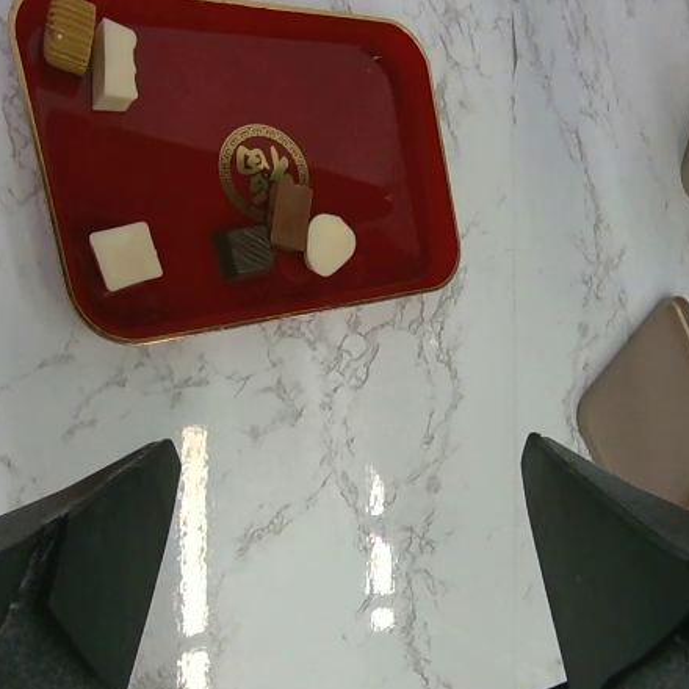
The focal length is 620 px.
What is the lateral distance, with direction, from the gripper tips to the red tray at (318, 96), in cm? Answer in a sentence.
Relative to the jaws, the side-to-side position of the red tray at (318, 96) is 1.9 cm to the left.

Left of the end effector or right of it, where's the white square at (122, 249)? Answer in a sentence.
Relative to the gripper, the white square at (122, 249) is on the left.

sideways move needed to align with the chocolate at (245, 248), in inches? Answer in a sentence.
The side offset from the fingertips to the chocolate at (245, 248) works out to 2.2 in to the left.

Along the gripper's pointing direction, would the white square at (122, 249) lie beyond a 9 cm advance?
Yes.

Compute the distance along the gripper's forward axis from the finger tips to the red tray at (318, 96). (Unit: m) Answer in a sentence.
The red tray at (318, 96) lies ahead of the gripper tips, along the gripper axis, by 0.282 m.

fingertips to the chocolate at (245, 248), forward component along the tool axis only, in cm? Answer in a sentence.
The axial distance from the jaws to the chocolate at (245, 248) is 17.6 cm.

